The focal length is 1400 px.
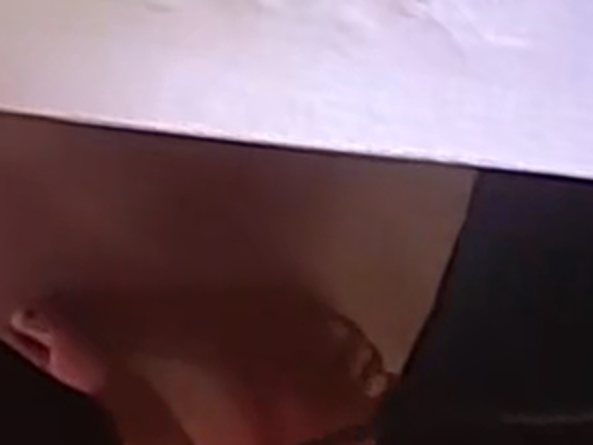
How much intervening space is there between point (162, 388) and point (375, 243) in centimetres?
23.1

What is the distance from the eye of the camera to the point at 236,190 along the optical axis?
3.735 ft

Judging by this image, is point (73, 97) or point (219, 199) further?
point (219, 199)

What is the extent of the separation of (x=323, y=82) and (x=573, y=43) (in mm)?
61

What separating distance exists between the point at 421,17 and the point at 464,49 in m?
0.012

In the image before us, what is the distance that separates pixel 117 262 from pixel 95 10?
0.798m

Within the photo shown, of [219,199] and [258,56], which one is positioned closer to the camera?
[258,56]

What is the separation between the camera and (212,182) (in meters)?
1.136

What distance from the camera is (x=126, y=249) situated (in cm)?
112.5

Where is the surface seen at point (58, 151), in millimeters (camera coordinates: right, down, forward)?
(-187, -56, 1098)

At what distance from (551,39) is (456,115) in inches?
1.19

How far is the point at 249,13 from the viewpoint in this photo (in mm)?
339

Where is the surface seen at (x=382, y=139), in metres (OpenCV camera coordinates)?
(0.020, -0.019, 0.336)

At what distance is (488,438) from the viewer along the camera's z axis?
577 millimetres

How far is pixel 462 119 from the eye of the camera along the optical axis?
1.116 ft

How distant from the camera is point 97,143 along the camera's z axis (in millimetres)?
1110

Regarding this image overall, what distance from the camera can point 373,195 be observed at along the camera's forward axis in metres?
1.140

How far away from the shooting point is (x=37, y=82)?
0.333m

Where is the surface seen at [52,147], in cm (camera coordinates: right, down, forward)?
(-19.2, -5.9, 109.8)

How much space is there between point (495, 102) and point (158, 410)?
0.651 meters
